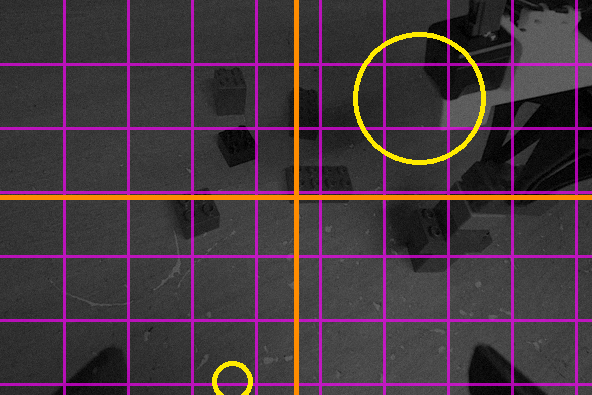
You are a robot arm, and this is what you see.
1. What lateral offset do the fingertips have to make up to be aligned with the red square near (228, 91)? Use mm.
left 64
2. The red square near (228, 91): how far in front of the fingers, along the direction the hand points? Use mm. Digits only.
315
